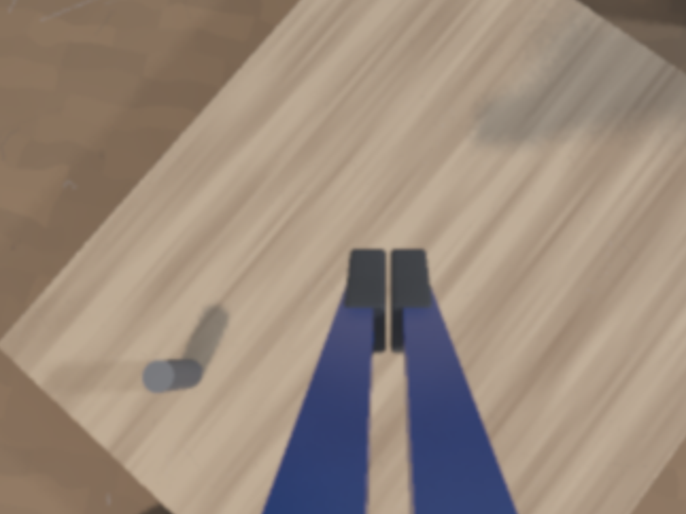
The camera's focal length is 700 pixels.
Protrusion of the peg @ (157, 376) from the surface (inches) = 0.9
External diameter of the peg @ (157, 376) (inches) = 0.4
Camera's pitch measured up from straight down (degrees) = 12
